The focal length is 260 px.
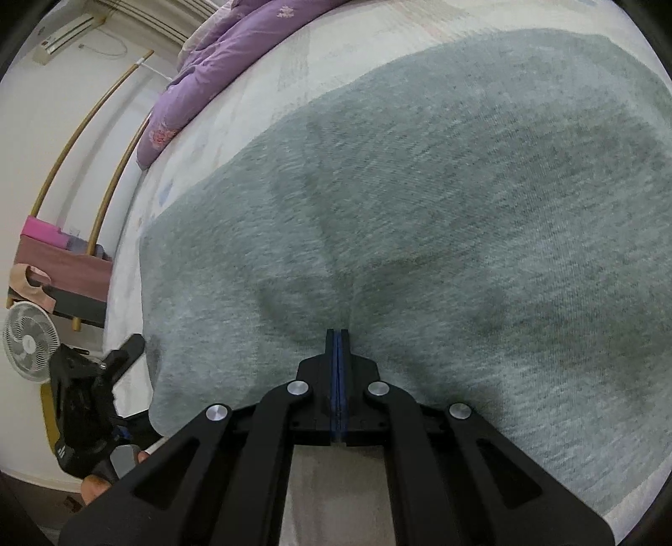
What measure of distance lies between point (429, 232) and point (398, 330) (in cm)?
4.2

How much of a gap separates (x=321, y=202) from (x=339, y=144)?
0.031 metres

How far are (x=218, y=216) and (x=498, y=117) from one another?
162 millimetres

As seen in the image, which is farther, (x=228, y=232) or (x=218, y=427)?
(x=228, y=232)

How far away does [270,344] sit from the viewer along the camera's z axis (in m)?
0.127

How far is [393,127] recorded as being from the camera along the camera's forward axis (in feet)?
0.330

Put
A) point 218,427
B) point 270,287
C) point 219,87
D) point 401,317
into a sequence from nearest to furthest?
point 218,427 → point 401,317 → point 270,287 → point 219,87

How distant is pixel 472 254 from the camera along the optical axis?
8.6cm

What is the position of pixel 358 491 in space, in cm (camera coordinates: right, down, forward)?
(1.2, 11.9, 10.4)

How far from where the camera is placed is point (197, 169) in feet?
1.150

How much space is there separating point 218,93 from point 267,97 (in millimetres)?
339

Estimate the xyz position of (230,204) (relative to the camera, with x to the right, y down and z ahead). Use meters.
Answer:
(-0.065, -0.043, 0.147)

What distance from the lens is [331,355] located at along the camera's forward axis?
0.324 ft

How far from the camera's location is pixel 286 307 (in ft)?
0.412

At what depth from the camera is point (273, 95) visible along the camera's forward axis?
281 millimetres

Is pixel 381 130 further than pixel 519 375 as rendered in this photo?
Yes

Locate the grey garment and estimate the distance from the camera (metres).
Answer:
(420,210), 0.096 metres

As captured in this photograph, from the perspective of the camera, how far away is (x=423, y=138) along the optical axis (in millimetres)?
94

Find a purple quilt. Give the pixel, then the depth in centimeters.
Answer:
[202,80], 44.2 centimeters
